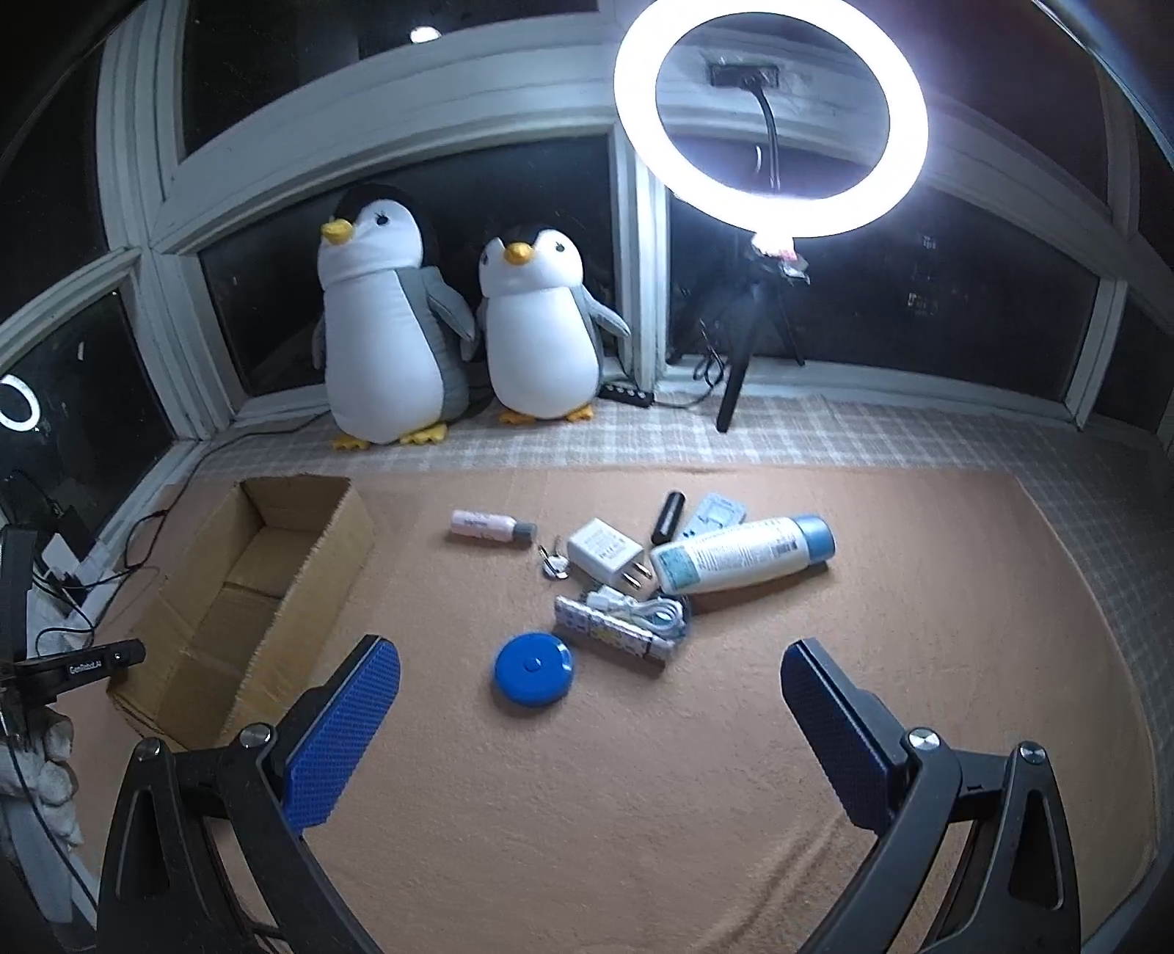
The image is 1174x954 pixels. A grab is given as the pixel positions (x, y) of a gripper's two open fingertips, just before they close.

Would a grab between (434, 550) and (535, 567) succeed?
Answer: No

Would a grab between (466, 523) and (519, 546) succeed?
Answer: No

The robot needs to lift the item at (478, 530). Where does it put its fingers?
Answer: [[489, 561], [495, 511]]

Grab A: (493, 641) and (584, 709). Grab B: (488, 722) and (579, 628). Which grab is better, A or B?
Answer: A

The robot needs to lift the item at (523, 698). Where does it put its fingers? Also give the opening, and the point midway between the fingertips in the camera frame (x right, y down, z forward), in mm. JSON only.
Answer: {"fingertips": [[482, 691], [587, 656]], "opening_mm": 72, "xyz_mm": [-35, 105, 275]}

